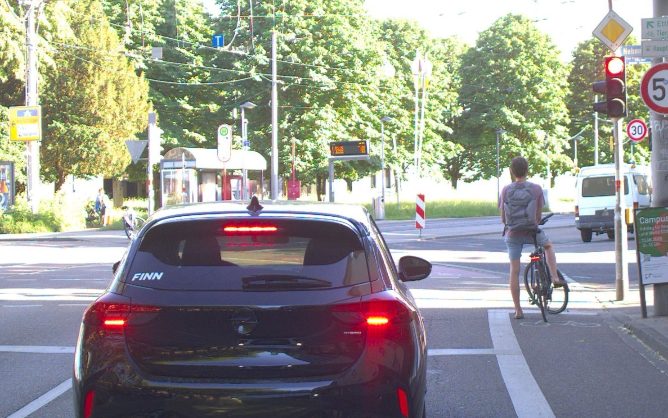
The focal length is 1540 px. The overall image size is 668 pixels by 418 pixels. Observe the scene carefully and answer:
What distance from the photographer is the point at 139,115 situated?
64.3 m

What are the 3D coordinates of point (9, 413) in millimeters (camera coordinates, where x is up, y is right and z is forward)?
(-1379, -2209, 10501)

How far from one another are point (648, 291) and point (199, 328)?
1650 centimetres

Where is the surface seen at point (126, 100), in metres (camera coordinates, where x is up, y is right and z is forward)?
(4.39, -8.46, 62.91)

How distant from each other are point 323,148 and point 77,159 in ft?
53.0

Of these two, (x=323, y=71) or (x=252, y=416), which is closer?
(x=252, y=416)

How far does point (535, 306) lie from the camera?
58.8ft

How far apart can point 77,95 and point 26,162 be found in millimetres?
8445

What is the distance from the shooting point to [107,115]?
210 ft

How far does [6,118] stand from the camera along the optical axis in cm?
6017

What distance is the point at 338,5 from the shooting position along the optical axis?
74445 mm

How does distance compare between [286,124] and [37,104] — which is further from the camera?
[286,124]

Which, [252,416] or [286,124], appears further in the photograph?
[286,124]

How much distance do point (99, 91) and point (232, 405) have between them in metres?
56.8

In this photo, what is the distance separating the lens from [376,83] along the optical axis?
3084 inches

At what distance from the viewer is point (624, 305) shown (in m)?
20.4

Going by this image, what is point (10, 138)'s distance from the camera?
6160cm

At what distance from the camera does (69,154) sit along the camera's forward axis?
2523 inches

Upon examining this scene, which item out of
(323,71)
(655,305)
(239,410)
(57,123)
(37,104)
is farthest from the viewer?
(323,71)

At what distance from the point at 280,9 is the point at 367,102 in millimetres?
6858

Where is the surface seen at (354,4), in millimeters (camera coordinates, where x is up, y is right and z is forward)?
(9905, 988, 75360)

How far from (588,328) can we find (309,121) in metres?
60.2

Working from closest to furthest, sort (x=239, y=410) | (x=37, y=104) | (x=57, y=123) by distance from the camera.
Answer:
(x=239, y=410), (x=57, y=123), (x=37, y=104)
